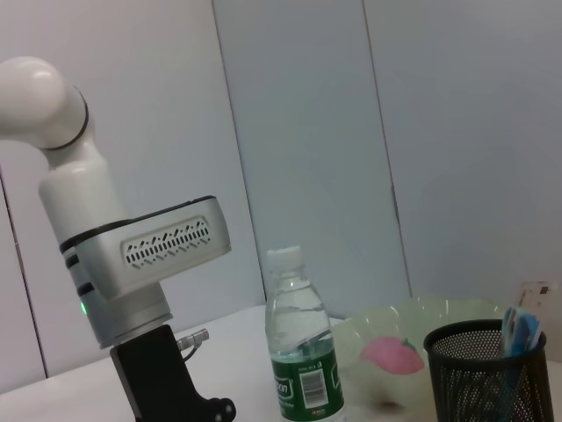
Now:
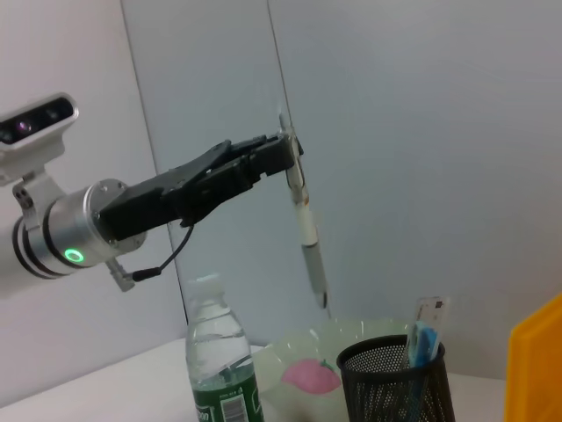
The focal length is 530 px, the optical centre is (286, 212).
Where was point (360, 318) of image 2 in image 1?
[446, 298]
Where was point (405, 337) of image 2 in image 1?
[500, 321]
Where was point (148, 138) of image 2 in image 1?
[230, 107]
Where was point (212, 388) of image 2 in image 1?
[291, 360]
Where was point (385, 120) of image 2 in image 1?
[483, 86]
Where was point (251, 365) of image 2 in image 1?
[331, 340]
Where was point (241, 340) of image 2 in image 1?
[321, 314]
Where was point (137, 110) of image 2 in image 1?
[220, 79]
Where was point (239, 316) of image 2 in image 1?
[319, 289]
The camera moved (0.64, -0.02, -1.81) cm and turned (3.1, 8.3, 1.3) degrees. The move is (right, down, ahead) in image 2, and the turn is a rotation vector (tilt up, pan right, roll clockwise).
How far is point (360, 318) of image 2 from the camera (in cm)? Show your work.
In image 1: (446, 298)
Lens distortion: small
Without the rotation = (446, 298) rotated by (-3.1, -8.3, -1.3) degrees = (368, 322)
Shift in x = 368 − 360 = 8 px, too small to triangulate
Depth ≈ 69.9 cm
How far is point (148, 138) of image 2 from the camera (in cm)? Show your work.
In image 1: (230, 107)
Lens distortion: small
Without the rotation = (230, 107) rotated by (-3.1, -8.3, -1.3) degrees = (149, 136)
Shift in y = 136 − 138 = -2 px, too small to triangulate
Depth ≈ 102.7 cm
